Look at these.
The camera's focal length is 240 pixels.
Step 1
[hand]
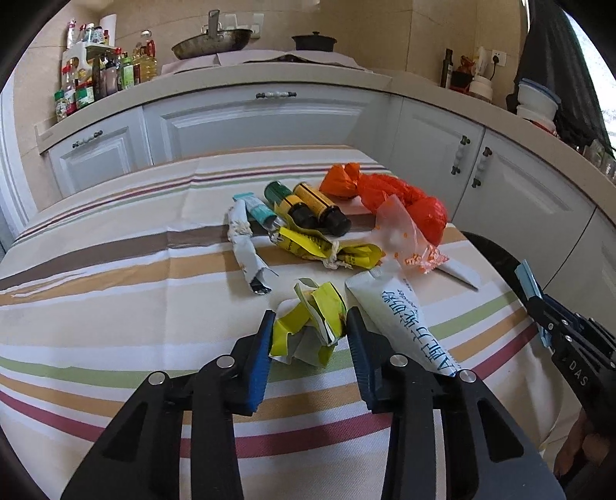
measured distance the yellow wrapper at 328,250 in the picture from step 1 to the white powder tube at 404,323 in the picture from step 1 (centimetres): 7.9
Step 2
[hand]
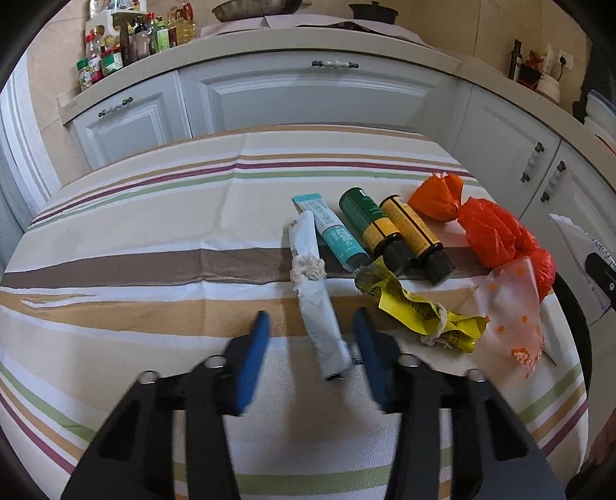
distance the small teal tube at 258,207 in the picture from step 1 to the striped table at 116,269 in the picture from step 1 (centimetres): 14.7
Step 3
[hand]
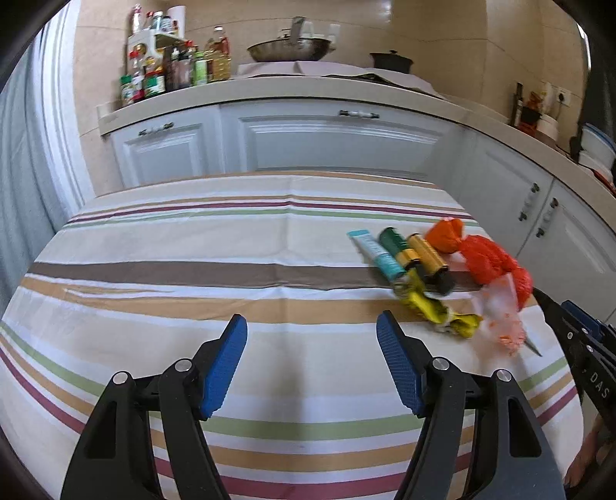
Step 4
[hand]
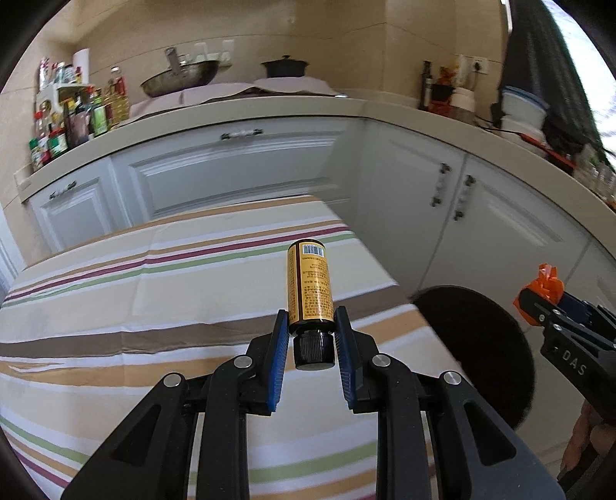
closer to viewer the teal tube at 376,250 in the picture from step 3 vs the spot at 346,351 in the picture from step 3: spot at 346,351 in the picture from step 3
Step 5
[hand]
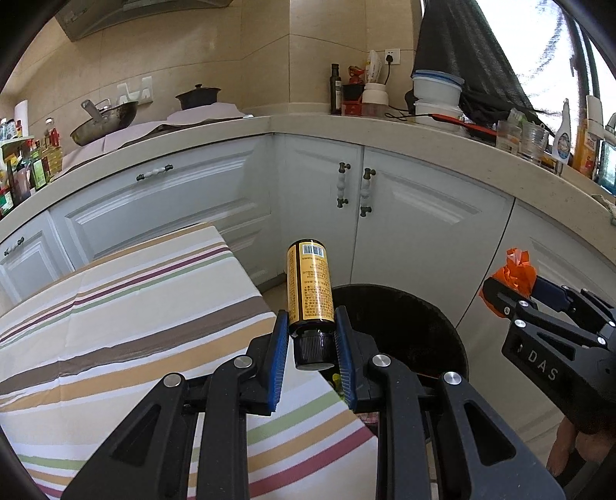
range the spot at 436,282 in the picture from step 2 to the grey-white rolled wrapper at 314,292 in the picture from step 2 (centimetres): 8.0
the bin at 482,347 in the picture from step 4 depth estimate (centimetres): 33.4
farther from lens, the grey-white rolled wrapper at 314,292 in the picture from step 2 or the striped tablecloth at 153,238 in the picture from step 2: striped tablecloth
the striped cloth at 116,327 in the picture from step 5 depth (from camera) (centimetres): 20.7
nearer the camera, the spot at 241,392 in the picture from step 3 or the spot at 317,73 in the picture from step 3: spot at 241,392 in the picture from step 3
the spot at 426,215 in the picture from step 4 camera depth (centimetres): 59.0
